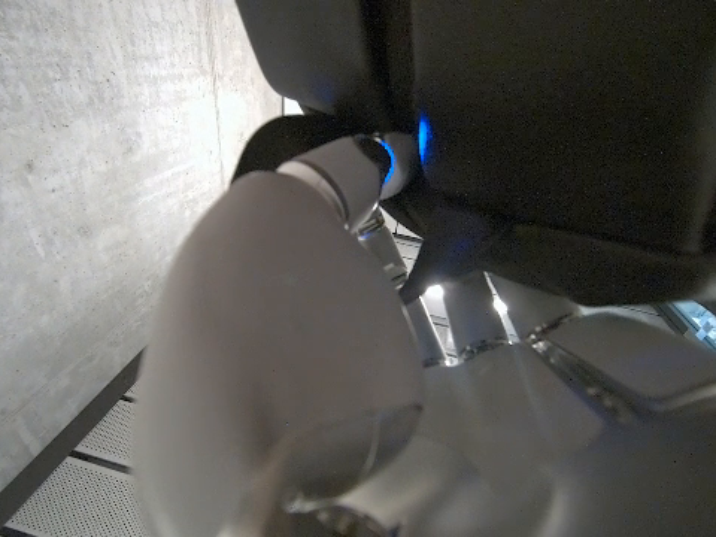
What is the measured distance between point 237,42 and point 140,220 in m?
0.937

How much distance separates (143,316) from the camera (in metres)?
1.317

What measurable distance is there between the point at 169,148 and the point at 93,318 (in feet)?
2.058

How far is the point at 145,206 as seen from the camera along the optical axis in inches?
48.47

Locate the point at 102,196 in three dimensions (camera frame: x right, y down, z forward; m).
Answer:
(-0.798, -0.205, 1.054)

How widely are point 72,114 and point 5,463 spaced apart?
0.900m

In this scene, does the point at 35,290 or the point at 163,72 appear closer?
the point at 35,290

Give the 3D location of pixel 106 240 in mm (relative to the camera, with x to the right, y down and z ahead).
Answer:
(-823, -81, 1099)

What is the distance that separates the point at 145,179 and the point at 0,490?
36.82 inches

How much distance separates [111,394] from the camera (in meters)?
1.165

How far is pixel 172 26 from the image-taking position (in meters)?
1.218

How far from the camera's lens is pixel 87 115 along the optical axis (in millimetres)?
973

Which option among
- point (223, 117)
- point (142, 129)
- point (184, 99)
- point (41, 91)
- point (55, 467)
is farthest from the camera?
point (223, 117)

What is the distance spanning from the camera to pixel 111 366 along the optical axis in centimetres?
120.1

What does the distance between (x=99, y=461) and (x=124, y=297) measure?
1.625 ft

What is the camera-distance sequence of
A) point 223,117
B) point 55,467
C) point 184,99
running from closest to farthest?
1. point 55,467
2. point 184,99
3. point 223,117

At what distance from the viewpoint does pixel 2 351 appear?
0.851 metres

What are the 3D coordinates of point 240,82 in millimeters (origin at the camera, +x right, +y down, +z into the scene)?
(-583, -847, 1700)

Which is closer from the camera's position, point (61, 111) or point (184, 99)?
point (61, 111)

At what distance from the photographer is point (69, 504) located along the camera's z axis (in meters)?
0.892

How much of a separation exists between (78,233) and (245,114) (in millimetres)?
1049

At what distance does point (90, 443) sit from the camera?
1.025m

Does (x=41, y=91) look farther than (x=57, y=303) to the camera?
No
